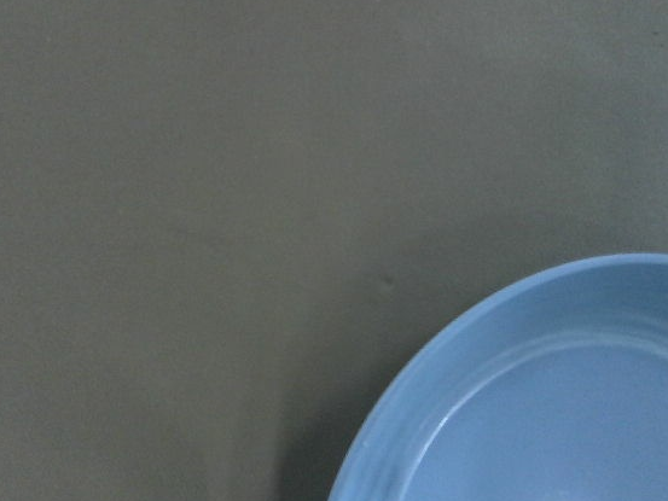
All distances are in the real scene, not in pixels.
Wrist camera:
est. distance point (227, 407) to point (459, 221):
9.3 centimetres
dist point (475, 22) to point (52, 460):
18.6 centimetres
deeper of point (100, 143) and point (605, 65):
point (605, 65)
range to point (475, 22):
18.8 centimetres
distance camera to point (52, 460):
15.2 centimetres
